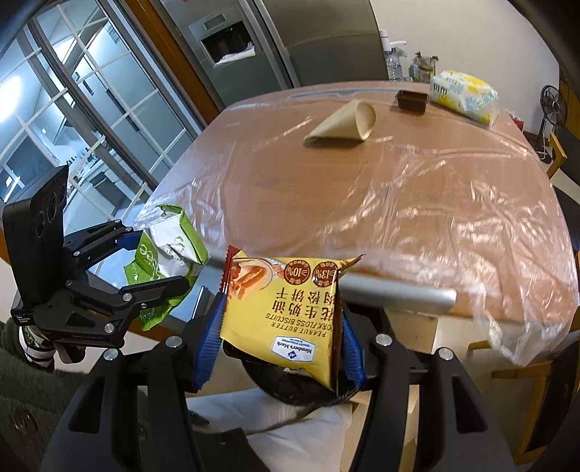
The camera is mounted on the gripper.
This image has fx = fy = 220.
From the lens, the point at column 348, row 345 is about 8cm away.
Of the point at column 323, row 228 and the point at column 131, row 100, the shallower in depth is the point at column 323, row 228.
The camera depth at the point at column 183, row 88 is 92cm.
The distance of the point at column 279, row 379 from the point at column 183, row 88 is about 135cm.
The camera is separated from the point at column 410, row 222 by 18cm.
In camera coordinates, the point at column 352, row 361 has a depth of 7cm.
distance from the point at column 352, row 361 to the point at column 131, row 100 is roughly 129cm
Seen from the camera, the point at column 279, row 379 lies at a depth of 30cm.
